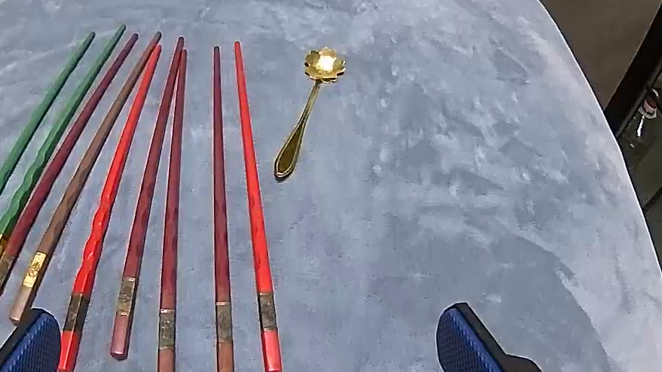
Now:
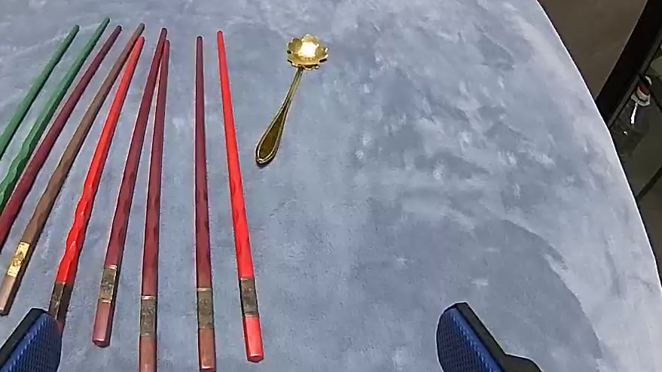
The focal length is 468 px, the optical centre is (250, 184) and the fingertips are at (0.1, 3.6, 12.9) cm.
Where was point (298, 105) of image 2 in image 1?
[316, 118]
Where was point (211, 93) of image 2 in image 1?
[229, 103]
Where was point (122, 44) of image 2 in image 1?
[139, 51]
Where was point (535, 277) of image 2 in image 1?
[548, 293]
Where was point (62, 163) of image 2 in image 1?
[79, 171]
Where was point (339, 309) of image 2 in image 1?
[357, 323]
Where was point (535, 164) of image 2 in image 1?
[549, 180]
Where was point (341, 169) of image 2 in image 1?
[359, 183]
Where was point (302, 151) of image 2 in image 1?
[320, 164]
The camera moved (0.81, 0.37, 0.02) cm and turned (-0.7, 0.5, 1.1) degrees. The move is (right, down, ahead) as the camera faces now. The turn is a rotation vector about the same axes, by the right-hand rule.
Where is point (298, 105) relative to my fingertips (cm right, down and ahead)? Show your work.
In image 1: (316, 118)
Lens distortion: small
With the camera's turn undone = (316, 118) rotated by (0.7, -0.5, -1.1) degrees = (311, 111)
Parallax in x = 311 - 298 = 13 px
Pixels from centre = 311 - 250 = 61 px
Depth = (focal length × move right - pixels from centre × move ahead) / parallax = (468 × 0.81 - 61 × 0.02) / 13 = (379.08 - 1.22) / 13 = 377.86 / 13 = 29.1 cm
Right of the camera = (x - centre x) × depth / focal length = (298 - 250) × 29.1 / 468 = 3.0 cm
Down from the camera = (y - centre y) × depth / focal length = (105 - 184) × 29.1 / 468 = -4.9 cm
Offset = (right, down, depth) - fingertips = (3.0, -4.9, 29.1) - (0.1, 3.6, 12.9) = (2.9, -8.5, 16.2) cm
Between the fingers? no
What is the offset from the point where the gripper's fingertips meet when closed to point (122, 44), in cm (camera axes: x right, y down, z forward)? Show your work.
In image 1: (139, 51)
Lens distortion: too large to triangulate
Depth by eye ≈ 33.1 cm
Right of the camera ≈ -9.6 cm
Down from the camera ≈ -10.5 cm
Offset = (right, down, depth) - fingertips = (-9.6, -10.5, 33.1) - (0.1, 3.6, 12.9) = (-9.7, -14.1, 20.2) cm
Between the fingers? no
